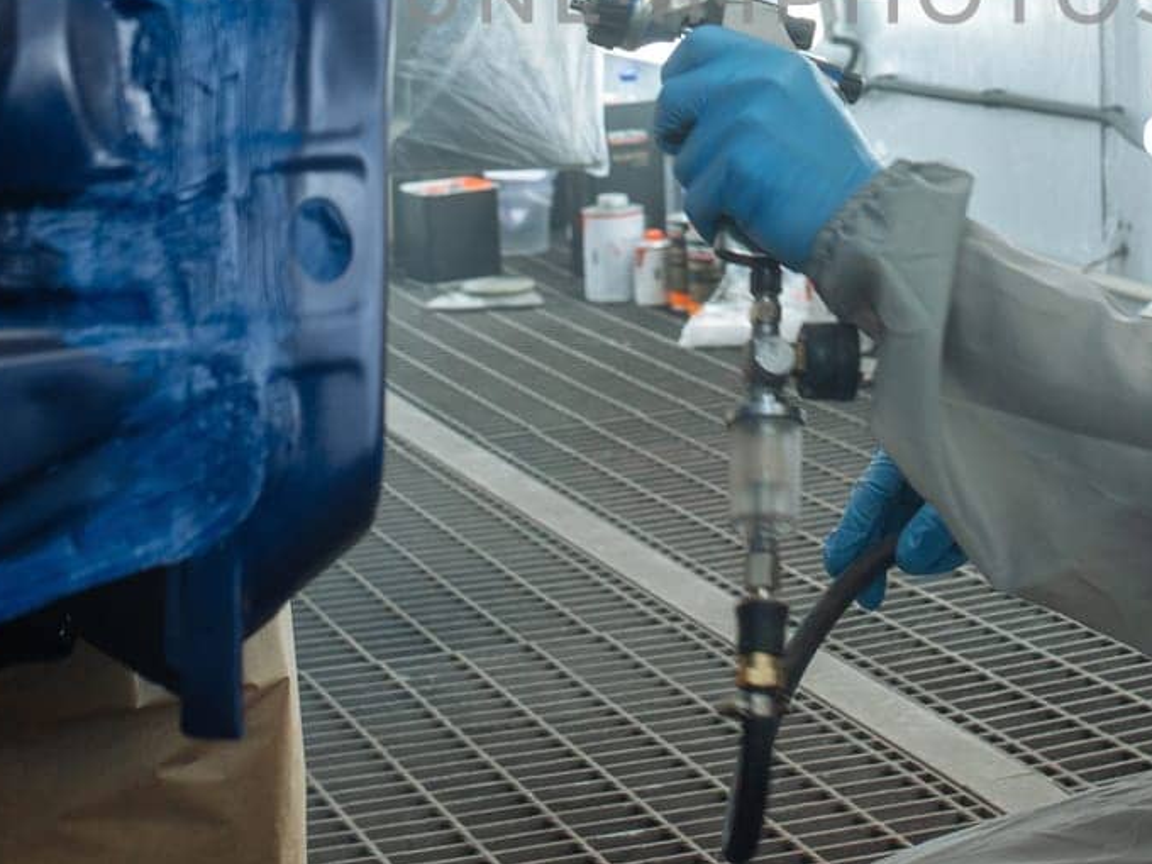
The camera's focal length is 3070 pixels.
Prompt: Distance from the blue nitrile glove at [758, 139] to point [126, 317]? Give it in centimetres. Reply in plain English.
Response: distance from point [126, 317] to the blue nitrile glove at [758, 139] is roughly 35.0cm

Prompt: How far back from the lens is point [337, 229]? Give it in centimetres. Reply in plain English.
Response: From the viewpoint of this photo, point [337, 229] is 114.7cm away.

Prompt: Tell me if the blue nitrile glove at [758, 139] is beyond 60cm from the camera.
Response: Yes.

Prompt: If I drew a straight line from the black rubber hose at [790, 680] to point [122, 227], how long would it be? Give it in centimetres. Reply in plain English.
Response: distance from the black rubber hose at [790, 680] to point [122, 227] is roughly 51.9cm

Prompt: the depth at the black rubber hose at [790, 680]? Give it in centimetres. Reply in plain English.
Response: The camera sees the black rubber hose at [790, 680] at a depth of 148.7cm.

